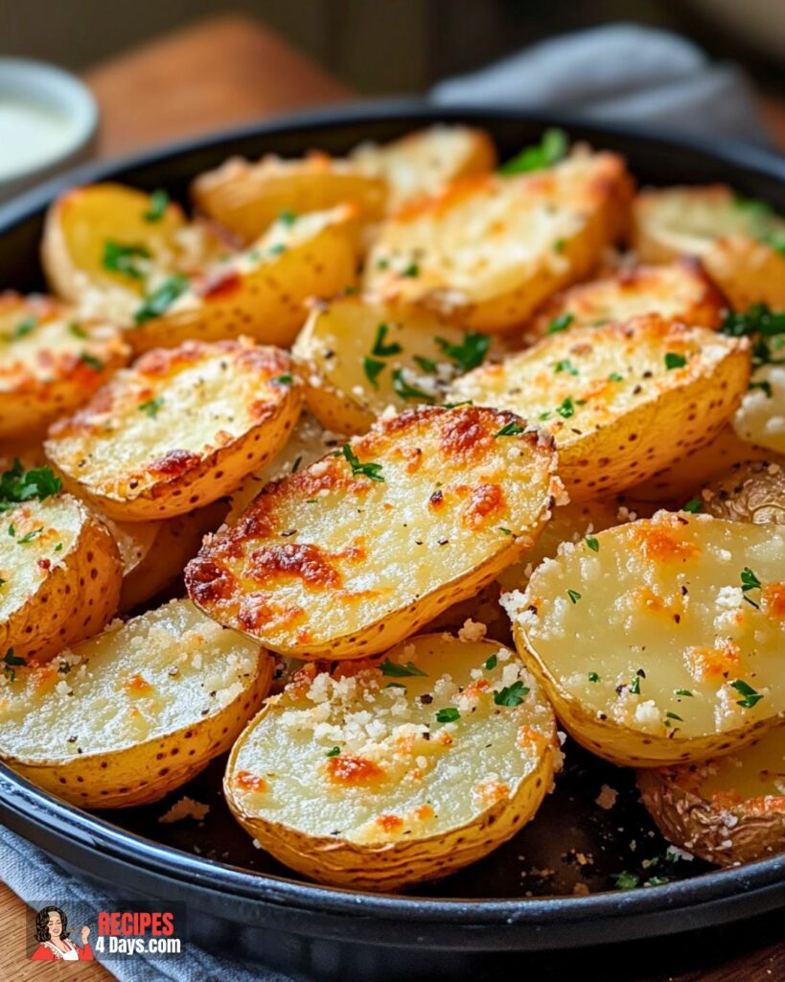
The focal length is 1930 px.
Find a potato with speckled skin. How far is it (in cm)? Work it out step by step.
Pixel: (380, 532)
Opposite edges: (206, 612), (550, 450)
Span in pixels = √((550 - 206)² + (612 - 450)²) = 380 px
Physical span ≈ 5.8 cm
Depth = focal length · physical span / span in pixels = 1930 · 5.8 / 380 = 29.5 cm
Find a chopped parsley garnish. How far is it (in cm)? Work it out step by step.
Pixel: (539, 154)
Opposite edges: (499, 173), (566, 138)
Span in pixels = √((566 - 499)² + (173 - 138)²) = 76 px
Physical span ≈ 1.7 cm
Depth = focal length · physical span / span in pixels = 1930 · 1.7 / 76 = 43.2 cm
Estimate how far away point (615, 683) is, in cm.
28.4
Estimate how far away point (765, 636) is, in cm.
28.8
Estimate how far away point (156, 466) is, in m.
0.313
